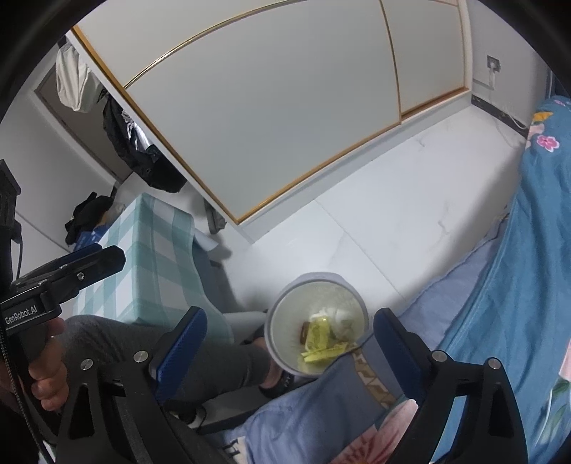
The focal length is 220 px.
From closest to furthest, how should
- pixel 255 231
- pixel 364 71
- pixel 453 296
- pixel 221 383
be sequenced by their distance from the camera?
pixel 453 296
pixel 221 383
pixel 364 71
pixel 255 231

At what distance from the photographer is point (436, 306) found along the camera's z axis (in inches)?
7.35

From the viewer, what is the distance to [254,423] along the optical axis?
20.1 cm

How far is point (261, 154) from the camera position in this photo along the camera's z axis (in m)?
0.588

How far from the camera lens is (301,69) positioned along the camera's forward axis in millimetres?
434

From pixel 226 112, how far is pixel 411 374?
1.875 feet

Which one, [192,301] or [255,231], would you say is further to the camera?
[255,231]

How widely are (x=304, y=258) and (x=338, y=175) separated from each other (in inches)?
13.58

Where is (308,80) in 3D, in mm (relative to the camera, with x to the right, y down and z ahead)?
(45, -451, 466)

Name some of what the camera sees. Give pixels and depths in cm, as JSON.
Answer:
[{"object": "yellow wrappers", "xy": [317, 338], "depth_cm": 50.1}]

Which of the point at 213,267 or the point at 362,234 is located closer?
the point at 362,234

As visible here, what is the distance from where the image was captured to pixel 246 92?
16.85 inches

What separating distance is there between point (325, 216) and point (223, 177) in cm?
38.8

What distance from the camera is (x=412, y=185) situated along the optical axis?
28.46 inches

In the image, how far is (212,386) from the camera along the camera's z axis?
29.0 centimetres

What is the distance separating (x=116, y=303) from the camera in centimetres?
32.3

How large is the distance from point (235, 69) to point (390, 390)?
0.616 meters

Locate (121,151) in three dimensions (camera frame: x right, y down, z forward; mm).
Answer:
(-532, -303, 487)
